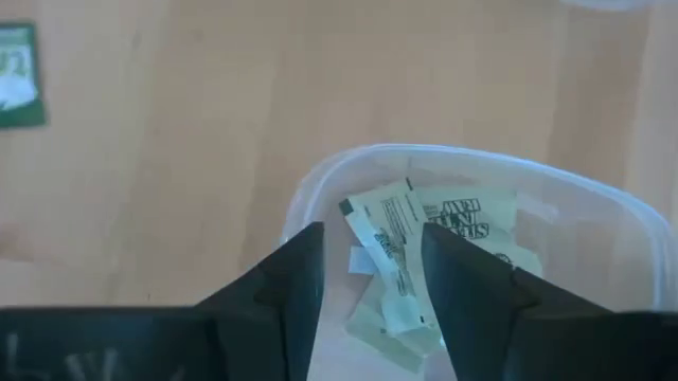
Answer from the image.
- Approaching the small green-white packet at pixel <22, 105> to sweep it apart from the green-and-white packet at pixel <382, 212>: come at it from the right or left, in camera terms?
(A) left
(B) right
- B
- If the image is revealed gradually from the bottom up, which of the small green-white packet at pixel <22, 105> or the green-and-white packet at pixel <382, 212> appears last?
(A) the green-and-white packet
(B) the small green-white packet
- B
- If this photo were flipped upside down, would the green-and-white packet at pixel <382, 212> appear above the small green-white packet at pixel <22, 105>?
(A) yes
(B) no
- A
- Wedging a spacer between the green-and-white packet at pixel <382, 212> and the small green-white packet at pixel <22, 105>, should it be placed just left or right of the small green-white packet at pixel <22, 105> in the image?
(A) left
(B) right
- B
